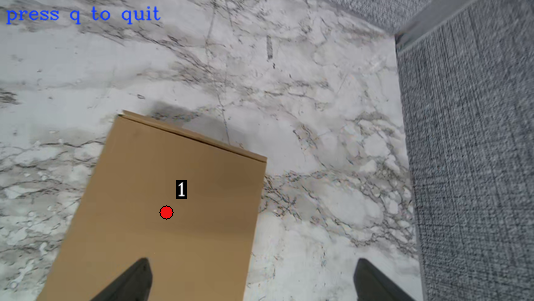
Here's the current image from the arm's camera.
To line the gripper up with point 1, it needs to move 79 mm to the left.
